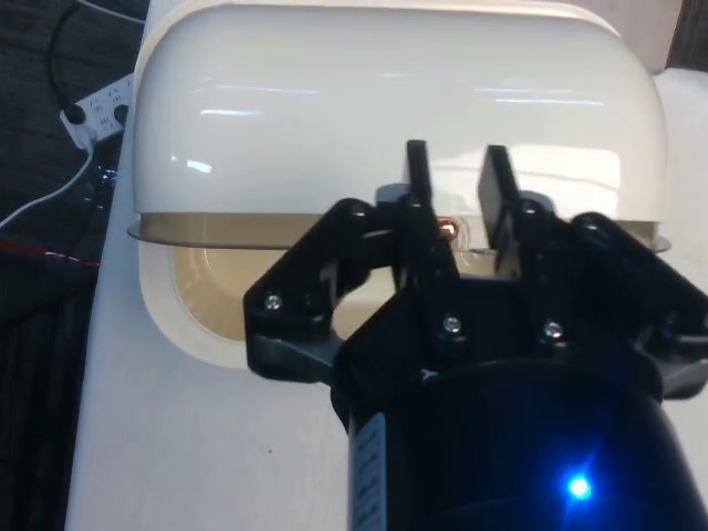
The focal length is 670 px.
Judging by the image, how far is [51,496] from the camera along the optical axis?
4.443ft

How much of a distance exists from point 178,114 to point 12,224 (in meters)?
1.21

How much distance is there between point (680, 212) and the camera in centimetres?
62.0

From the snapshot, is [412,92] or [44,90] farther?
[44,90]

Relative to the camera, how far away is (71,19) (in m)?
1.34

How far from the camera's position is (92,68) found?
135.5 centimetres

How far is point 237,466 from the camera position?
2.116ft

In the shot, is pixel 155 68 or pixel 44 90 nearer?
pixel 155 68

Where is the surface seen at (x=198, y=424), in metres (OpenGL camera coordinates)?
(-0.149, -0.139, -0.637)

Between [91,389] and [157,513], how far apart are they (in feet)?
0.44

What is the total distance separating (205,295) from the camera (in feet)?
1.86

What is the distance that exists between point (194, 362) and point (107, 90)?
0.90m

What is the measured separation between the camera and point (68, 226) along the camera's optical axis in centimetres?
139.2

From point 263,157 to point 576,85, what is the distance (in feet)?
0.56

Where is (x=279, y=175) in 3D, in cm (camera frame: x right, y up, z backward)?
(-3.9, 5.2, -34.3)

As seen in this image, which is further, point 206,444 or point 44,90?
point 44,90

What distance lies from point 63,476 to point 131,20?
914mm

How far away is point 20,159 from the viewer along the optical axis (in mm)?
1379

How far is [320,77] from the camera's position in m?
0.35

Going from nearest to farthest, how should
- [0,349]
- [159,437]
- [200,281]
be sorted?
[200,281] < [159,437] < [0,349]

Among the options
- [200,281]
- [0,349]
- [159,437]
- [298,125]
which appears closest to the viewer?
[298,125]

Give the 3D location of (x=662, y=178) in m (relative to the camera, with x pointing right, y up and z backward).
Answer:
(0.168, 0.054, -0.371)
